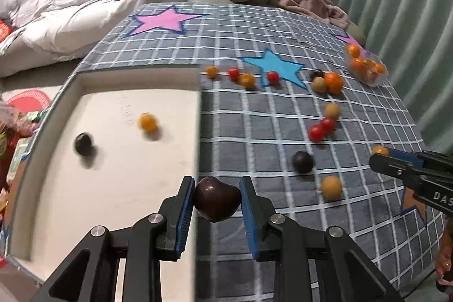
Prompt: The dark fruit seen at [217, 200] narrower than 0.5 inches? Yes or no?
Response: no

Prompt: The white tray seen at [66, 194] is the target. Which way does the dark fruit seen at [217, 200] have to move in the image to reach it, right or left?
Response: left

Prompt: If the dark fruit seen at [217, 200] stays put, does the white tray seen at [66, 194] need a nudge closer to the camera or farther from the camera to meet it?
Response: closer

